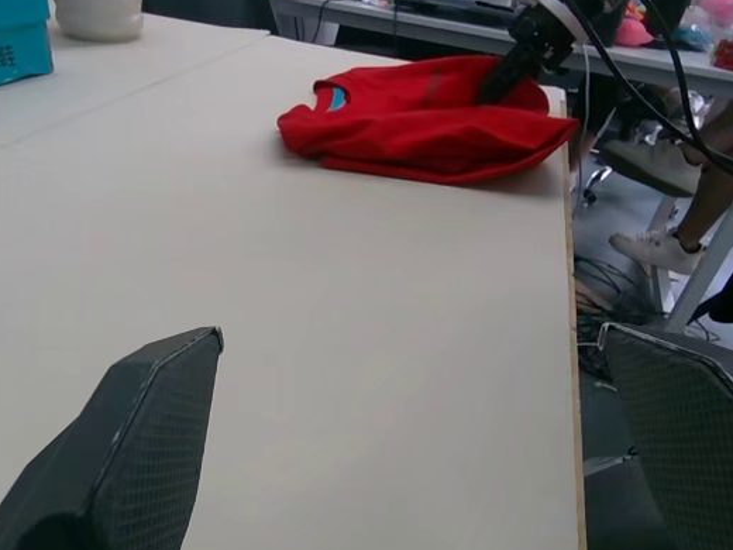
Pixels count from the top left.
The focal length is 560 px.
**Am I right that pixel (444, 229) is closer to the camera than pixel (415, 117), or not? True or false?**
True.

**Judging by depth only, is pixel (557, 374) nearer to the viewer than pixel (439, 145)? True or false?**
True.

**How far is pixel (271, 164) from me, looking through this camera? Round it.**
Approx. 42 cm.

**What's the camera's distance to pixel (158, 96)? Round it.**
Approx. 53 cm.

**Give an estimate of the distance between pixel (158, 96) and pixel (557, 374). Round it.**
Approx. 45 cm.

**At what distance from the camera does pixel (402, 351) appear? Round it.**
Approx. 25 cm.

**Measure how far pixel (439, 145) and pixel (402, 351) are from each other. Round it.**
Approx. 22 cm.

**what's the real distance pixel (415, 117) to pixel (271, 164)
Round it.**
Approx. 12 cm.

